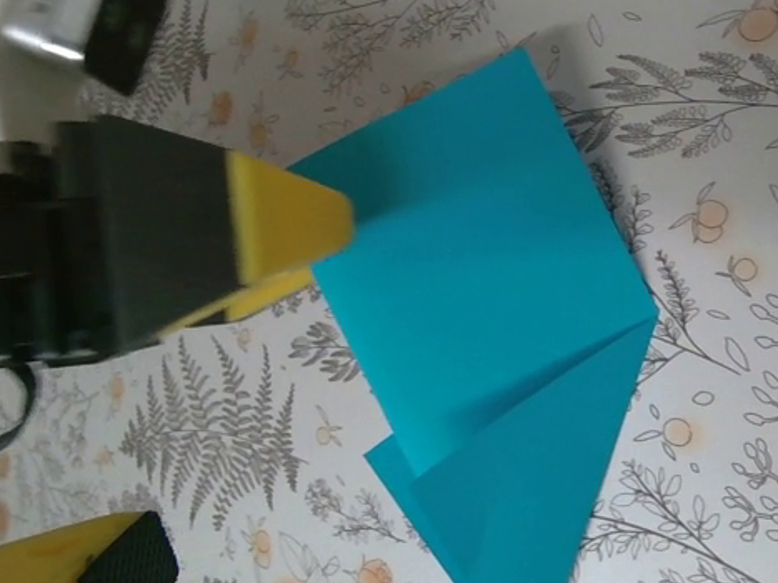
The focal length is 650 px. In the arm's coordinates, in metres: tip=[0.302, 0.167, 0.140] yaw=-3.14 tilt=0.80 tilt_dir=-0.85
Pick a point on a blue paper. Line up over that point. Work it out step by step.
Blue paper: pixel (490, 300)
Spot straight below the gripper: (721, 451)
Offset right in the picture: about -0.065 m
Offset up in the picture: about 0.049 m
Picture right, in the arm's axes = (cos(yaw), sin(yaw)) = (cos(-3.14), sin(-3.14)) = (-1.000, -0.002)
Picture up, in the arm's axes = (-sin(yaw), cos(yaw)) = (0.002, -1.000)
Move = offset right * picture right + offset up * picture up = -0.065 * (-1.000, -0.002) + 0.049 * (0.002, -1.000) = (0.065, -0.049) m
New position = tip + move = (0.302, 0.167) + (0.065, -0.049) = (0.367, 0.118) m
Distance to move = sqrt(0.065^2 + (-0.049)^2) = 0.081 m
Lined up before moving (within 0.02 m)? 0.081 >= 0.02, so no
